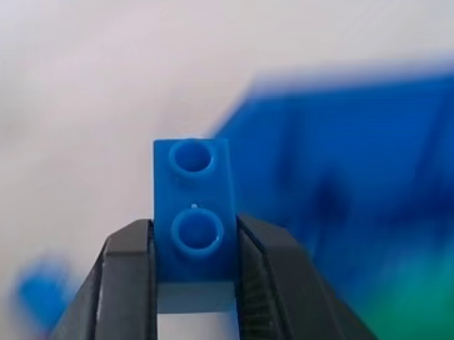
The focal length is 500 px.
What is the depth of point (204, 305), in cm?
10.3
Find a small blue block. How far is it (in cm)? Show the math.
Pixel: (193, 183)
Opposite edges: (154, 212), (234, 208)
Size in pixels = sqrt((234 - 154)^2 + (212 - 208)^2) = 80 px
True size ≈ 1.6 cm
Distance from the camera = focal length * true size / size in pixels = 500 * 1.6 / 80 = 10.0 cm
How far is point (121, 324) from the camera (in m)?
0.07
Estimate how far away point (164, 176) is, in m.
0.10
